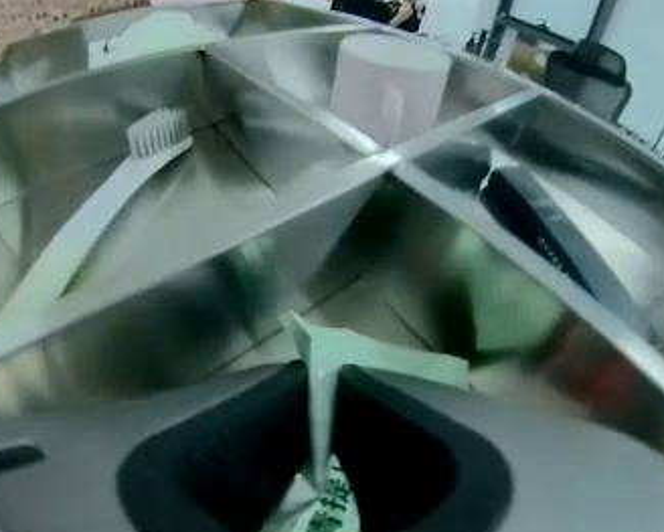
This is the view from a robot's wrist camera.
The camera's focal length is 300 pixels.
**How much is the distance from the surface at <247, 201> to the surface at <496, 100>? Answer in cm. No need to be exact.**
25 cm

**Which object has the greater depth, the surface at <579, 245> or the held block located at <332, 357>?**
Held block not found

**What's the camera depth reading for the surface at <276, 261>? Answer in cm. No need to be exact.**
12 cm

